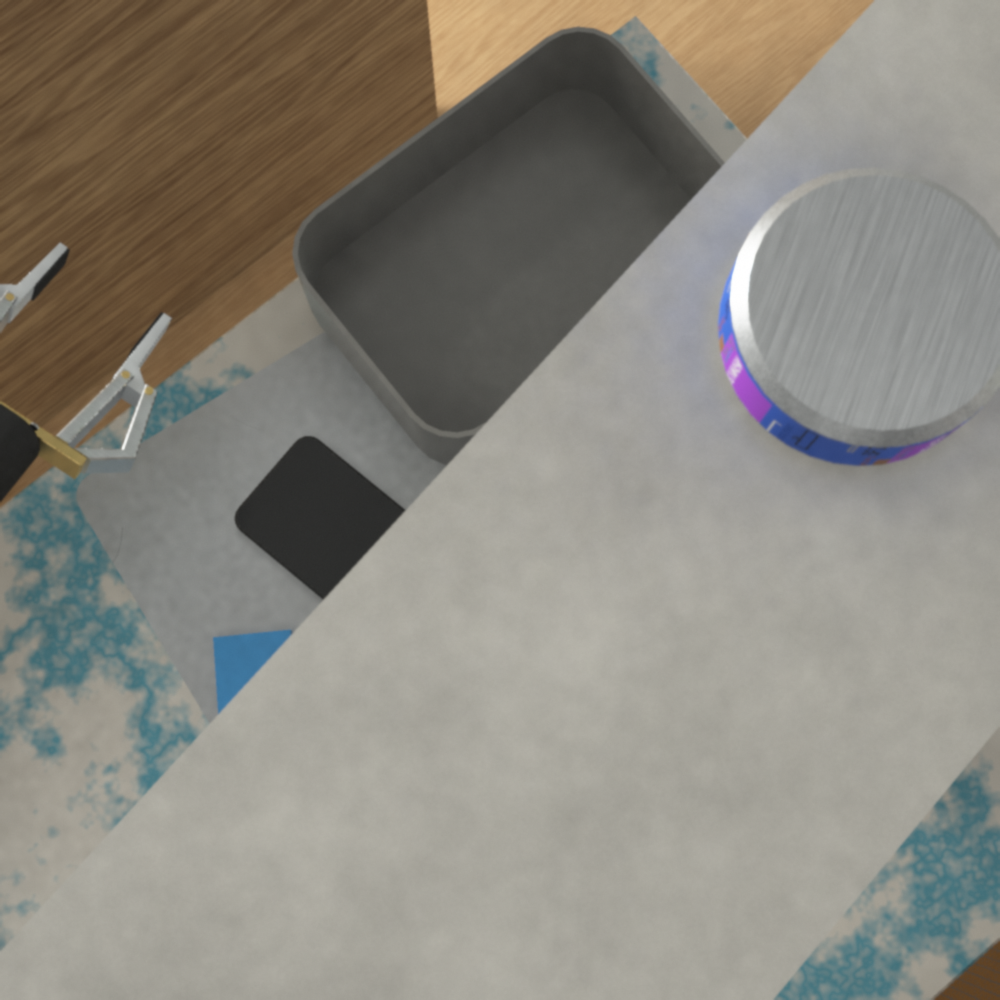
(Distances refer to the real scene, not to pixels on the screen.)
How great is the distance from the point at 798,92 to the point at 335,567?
1.824 ft

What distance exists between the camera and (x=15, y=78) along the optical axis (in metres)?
1.118

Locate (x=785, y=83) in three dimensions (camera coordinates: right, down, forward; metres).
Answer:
(0.323, -0.472, 1.750)

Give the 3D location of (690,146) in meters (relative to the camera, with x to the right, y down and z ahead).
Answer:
(0.120, -0.223, 0.974)

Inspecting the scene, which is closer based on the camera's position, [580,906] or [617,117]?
[580,906]

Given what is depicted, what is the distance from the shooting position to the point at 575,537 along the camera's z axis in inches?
18.51

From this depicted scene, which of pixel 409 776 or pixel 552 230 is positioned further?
pixel 552 230

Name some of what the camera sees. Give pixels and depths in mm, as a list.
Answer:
- can (864, 316): 446 mm

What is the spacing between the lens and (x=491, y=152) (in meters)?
1.041

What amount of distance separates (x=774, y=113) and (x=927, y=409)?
117 mm

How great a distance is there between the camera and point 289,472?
3.267ft

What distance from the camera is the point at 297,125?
1501mm

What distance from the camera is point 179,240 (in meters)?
1.531

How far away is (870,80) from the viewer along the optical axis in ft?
1.631

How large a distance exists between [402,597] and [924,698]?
0.522ft

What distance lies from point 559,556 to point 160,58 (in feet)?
2.932

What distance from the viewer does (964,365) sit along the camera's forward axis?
444 millimetres
